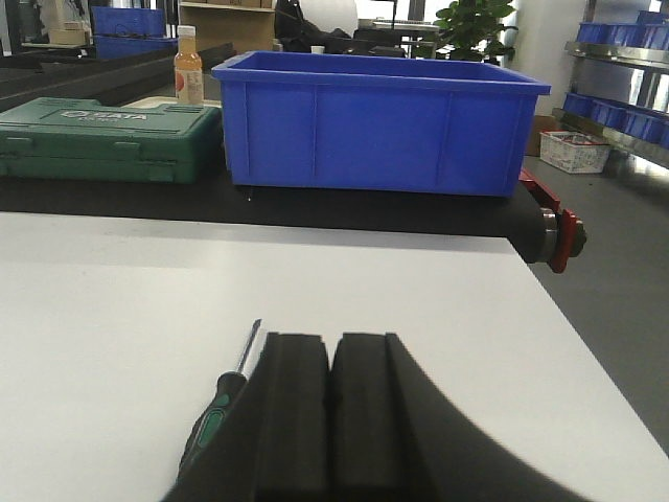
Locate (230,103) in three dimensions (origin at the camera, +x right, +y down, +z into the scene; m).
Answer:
(-0.149, -0.189, 0.751)

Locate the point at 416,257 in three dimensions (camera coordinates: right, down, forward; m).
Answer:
(0.111, 0.032, 0.689)

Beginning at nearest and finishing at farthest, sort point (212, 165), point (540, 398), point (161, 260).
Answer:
1. point (540, 398)
2. point (161, 260)
3. point (212, 165)

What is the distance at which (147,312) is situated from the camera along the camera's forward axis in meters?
0.54

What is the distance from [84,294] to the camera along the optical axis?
1.862 feet

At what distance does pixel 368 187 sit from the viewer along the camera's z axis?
0.80 m

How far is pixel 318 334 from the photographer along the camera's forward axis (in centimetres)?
52.5

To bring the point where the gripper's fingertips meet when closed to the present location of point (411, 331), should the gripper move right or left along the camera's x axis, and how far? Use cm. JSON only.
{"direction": "right", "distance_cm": 8.0}

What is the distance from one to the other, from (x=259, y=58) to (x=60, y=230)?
0.51m

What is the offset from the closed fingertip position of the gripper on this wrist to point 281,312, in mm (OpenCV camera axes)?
(-55, 54, 432)

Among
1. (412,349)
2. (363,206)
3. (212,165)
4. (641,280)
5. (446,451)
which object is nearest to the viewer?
(446,451)

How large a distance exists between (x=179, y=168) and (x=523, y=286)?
0.52 meters

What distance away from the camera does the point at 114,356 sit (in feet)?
1.55

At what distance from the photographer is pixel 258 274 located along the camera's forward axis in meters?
0.63

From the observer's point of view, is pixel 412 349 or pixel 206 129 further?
pixel 206 129

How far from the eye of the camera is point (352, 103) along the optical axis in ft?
2.44

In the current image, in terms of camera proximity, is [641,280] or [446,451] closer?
[446,451]

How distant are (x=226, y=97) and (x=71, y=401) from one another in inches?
18.55

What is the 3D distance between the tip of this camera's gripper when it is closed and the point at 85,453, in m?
0.33

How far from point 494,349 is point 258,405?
0.46 metres

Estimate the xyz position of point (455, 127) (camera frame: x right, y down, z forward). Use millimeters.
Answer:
(177, -155, 757)

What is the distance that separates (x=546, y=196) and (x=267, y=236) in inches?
18.24

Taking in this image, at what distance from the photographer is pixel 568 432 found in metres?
0.41

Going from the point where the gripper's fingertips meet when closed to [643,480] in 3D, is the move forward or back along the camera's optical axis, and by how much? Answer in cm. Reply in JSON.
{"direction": "forward", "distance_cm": 25.0}

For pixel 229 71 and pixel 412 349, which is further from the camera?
pixel 229 71

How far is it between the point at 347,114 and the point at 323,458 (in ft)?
2.32

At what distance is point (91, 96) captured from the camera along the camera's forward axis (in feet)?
4.03
